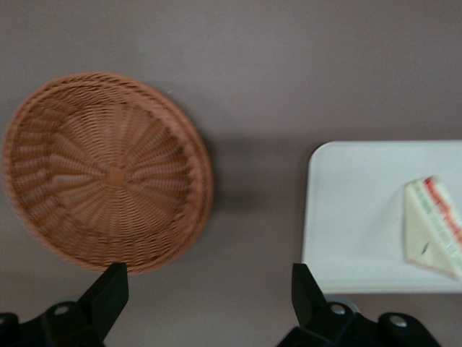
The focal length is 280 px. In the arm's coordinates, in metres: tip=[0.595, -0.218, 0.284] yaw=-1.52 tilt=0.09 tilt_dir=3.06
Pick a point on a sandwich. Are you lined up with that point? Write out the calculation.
Sandwich: at (434, 228)
Where the gripper would land: (226, 165)
Offset right in the image ≈ 0.303 m
Offset up in the image ≈ -0.085 m
Image right, in the arm's axes = (cos(yaw), sin(yaw)) = (cos(-1.52), sin(-1.52)) = (0.051, -0.999)
Image up, in the arm's axes = (-sin(yaw), cos(yaw)) = (0.999, 0.051)
Move = offset right × image right + offset up × image up = 0.303 × (0.051, -0.999) + (-0.085) × (0.999, 0.051) = (-0.069, -0.307) m
Target = tip + move = (0.595, -0.218) + (-0.069, -0.307) = (0.526, -0.525) m
Distance to move = √((-0.069)² + (-0.307)²) = 0.315 m
Lined up (within 0.02 m)? 0.315 ≥ 0.02, so no
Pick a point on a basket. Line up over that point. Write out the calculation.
Basket: at (108, 170)
Where the gripper would land: (226, 165)
Offset right in the image ≈ -0.178 m
Offset up in the image ≈ -0.003 m
Image right, in the arm's axes = (cos(yaw), sin(yaw)) = (cos(-1.52), sin(-1.52)) = (0.051, -0.999)
Image up, in the arm's axes = (-sin(yaw), cos(yaw)) = (0.999, 0.051)
Move = offset right × image right + offset up × image up = -0.178 × (0.051, -0.999) + (-0.003) × (0.999, 0.051) = (-0.012, 0.178) m
Target = tip + move = (0.595, -0.218) + (-0.012, 0.178) = (0.583, -0.040) m
Distance to move = √((-0.012)² + 0.178²) = 0.178 m
Lined up before the move (within 0.02 m)? 0.178 ≥ 0.02, so no
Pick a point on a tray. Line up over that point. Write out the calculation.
Tray: at (354, 217)
Where the gripper would land: (226, 165)
Offset right in the image ≈ 0.209 m
Offset up in the image ≈ -0.090 m
Image right, in the arm's axes = (cos(yaw), sin(yaw)) = (cos(-1.52), sin(-1.52)) = (0.051, -0.999)
Image up, in the arm's axes = (-sin(yaw), cos(yaw)) = (0.999, 0.051)
Move = offset right × image right + offset up × image up = 0.209 × (0.051, -0.999) + (-0.090) × (0.999, 0.051) = (-0.079, -0.213) m
Target = tip + move = (0.595, -0.218) + (-0.079, -0.213) = (0.516, -0.431) m
Distance to move = √((-0.079)² + (-0.213)²) = 0.227 m
Lined up before the move (within 0.02 m)? 0.227 ≥ 0.02, so no
